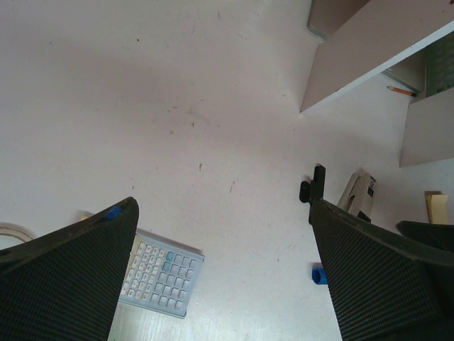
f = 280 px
Question: Left or right of the gripper: the calculator? Use a full sentence.
Answer: To grasp the calculator, the jaws have to slide left.

Question: How far is the calculator in front of your fingers, counting only the direction they point? Use a full sentence.
Answer: Projected onto the approach axis, the distance from the fingertips to the calculator comes to 4.6 centimeters.

